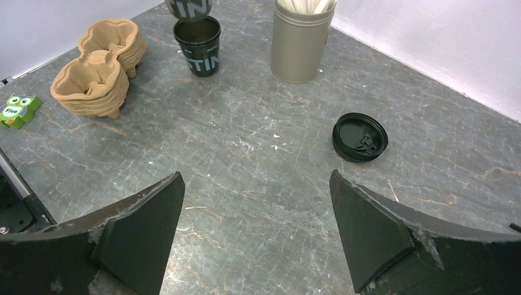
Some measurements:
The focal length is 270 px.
Question: What is the depth value of the lid?
Answer: 466 millimeters.

Question: What's the minimum gripper opening that fits around the lid?
Answer: 97 millimeters.

Question: Say how far the black cup at (196,35) is from the lid at (360,139).
Answer: 370 millimeters.

